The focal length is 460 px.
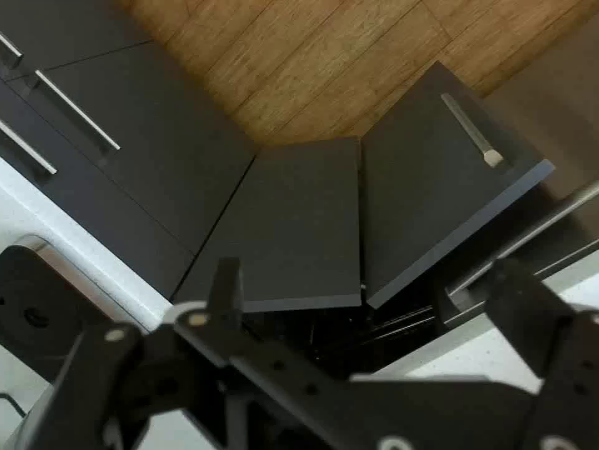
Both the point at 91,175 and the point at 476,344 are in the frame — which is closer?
the point at 476,344

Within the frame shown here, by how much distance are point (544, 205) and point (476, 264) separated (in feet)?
0.42

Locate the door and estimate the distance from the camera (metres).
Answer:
(304, 231), 0.830 metres

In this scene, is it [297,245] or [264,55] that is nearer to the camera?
[297,245]

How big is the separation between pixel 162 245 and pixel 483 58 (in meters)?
1.02

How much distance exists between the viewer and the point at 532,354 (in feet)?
0.45

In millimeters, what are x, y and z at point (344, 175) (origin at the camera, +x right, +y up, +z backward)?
(102, 111, -1046)

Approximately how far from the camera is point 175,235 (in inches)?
30.85

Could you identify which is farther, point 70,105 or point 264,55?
point 264,55

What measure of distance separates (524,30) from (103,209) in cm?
115.1

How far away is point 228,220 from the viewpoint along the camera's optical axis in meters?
0.94

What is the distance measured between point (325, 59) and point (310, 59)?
0.04 meters

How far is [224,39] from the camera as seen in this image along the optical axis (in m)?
1.33

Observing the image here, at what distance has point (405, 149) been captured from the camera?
93.1 centimetres

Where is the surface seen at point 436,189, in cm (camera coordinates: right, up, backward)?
(20.2, 5.3, -68.9)

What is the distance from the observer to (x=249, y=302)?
65.5 cm

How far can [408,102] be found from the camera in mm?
1161

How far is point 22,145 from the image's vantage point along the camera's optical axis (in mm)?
619
